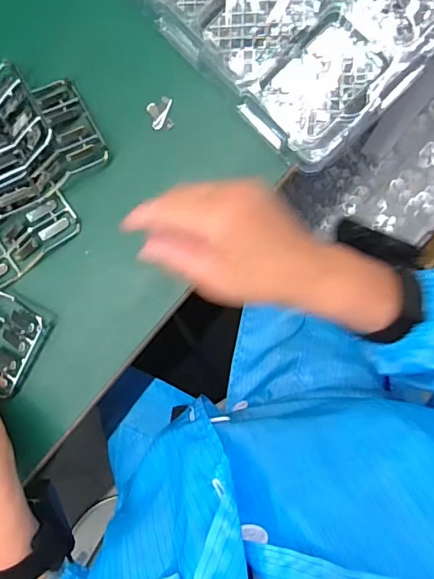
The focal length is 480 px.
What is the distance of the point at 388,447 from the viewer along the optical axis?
282 millimetres

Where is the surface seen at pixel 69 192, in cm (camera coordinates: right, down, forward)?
(-13.8, -9.0, 44.2)

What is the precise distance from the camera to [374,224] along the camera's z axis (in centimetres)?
87.4

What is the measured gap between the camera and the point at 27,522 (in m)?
0.396

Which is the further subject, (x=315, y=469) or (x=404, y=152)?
(x=404, y=152)

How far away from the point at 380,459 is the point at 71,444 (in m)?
0.887

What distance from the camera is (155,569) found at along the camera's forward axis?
28.2cm

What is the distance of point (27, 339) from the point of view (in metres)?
0.439

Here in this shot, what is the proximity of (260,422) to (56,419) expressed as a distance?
21.2 cm

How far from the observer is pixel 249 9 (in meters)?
0.414

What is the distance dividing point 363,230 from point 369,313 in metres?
0.085

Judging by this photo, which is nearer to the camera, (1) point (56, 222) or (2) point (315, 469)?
(2) point (315, 469)

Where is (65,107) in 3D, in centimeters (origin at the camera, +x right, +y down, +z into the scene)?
(-13.8, -16.5, 43.2)

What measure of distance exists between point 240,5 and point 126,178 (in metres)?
0.176

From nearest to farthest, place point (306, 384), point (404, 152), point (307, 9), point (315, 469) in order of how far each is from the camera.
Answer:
1. point (315, 469)
2. point (307, 9)
3. point (306, 384)
4. point (404, 152)

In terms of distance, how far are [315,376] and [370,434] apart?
0.252m

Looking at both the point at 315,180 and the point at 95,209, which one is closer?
the point at 95,209

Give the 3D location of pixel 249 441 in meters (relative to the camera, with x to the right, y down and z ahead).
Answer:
(0.022, 0.103, 0.330)

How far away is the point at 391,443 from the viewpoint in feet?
0.935

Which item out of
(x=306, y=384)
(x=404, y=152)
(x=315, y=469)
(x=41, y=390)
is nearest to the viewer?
(x=315, y=469)

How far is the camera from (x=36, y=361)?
1.490 ft

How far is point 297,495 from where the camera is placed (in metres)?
0.272

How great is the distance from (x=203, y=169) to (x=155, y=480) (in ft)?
0.884
